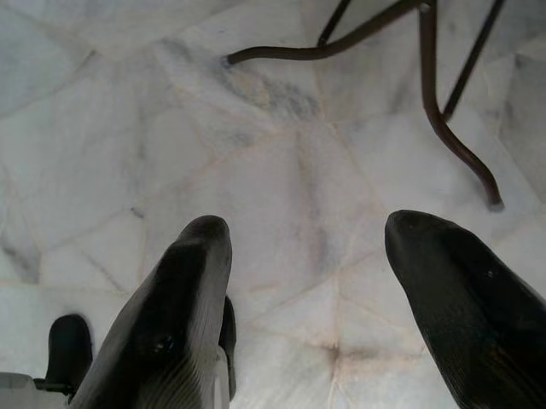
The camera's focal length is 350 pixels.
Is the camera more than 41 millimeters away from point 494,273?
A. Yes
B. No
A
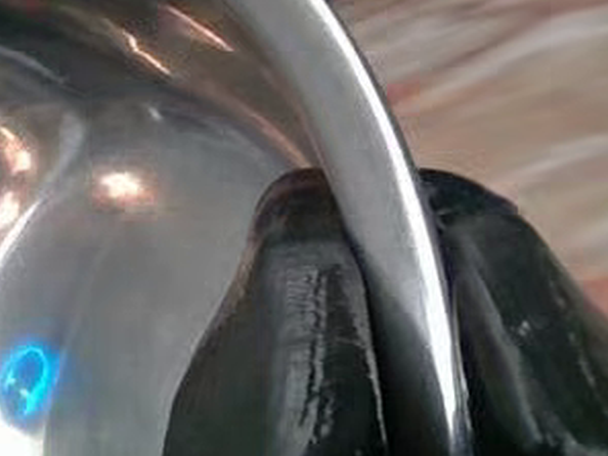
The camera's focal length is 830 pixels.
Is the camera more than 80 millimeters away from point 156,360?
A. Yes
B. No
A
